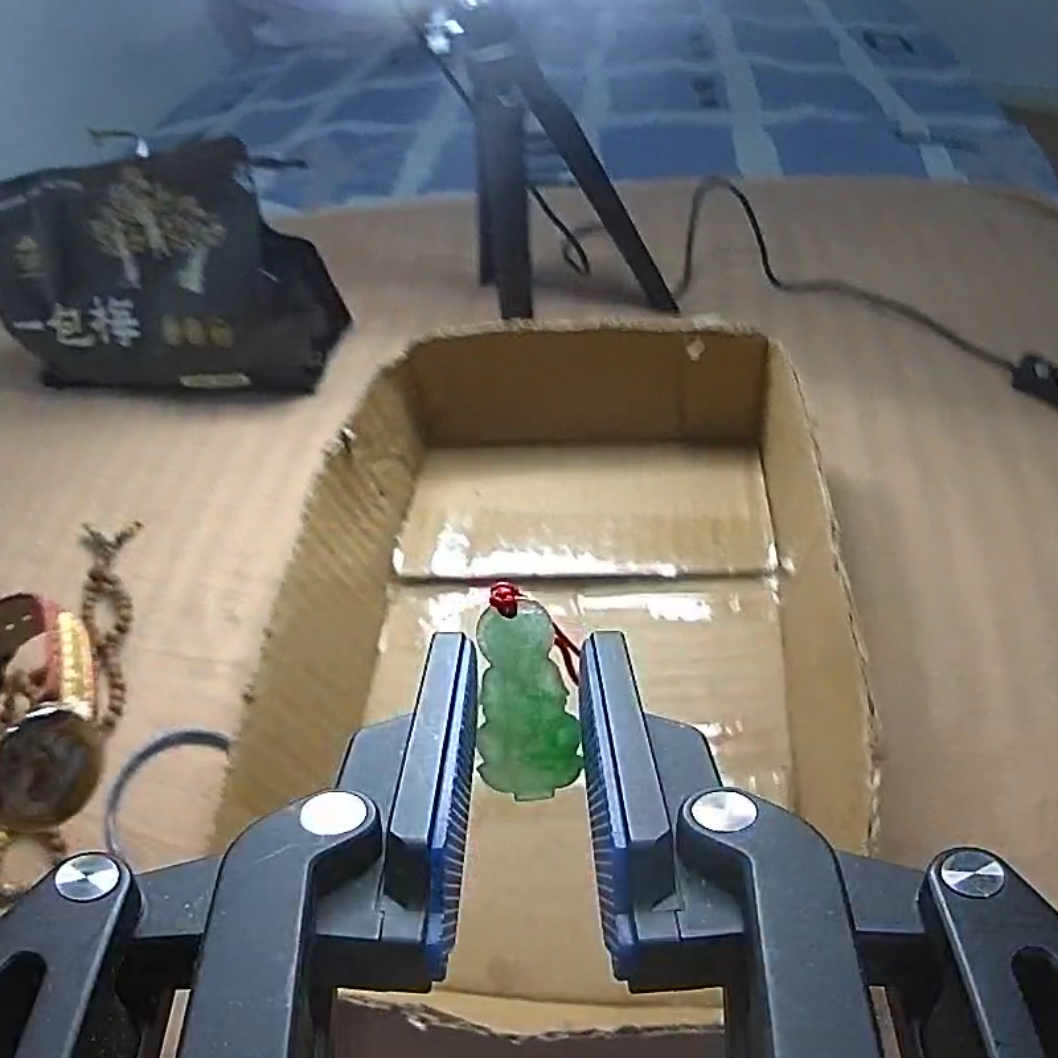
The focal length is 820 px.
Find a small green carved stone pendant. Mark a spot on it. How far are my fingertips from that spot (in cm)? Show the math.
Where the fingertips would meet: pixel (534, 672), depth ≈ 12.9 cm
Small green carved stone pendant: pixel (528, 716), depth ≈ 11.7 cm
Ahead = object depth - fingertip depth = 11.7 - 12.9 = -1.2 cm
Right of the fingertips ≈ -0.1 cm
Down from the fingertips ≈ 0.3 cm
Straight-line distance = sqrt(ahead^2 + right^2 + down^2) = sqrt((-1.2)^2 + (-0.1)^2 + 0.3^2) = 1.2 cm
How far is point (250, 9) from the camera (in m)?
1.033
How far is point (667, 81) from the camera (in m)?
0.755
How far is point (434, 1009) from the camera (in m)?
0.156
